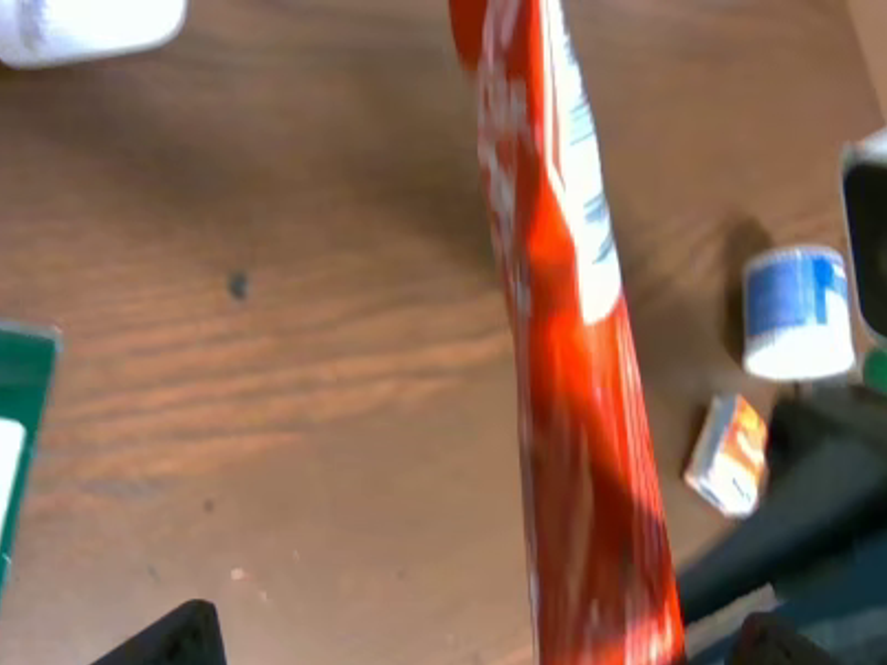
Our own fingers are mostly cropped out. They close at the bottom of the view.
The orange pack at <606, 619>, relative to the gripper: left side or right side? Right.
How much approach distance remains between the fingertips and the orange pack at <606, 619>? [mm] 17 mm.
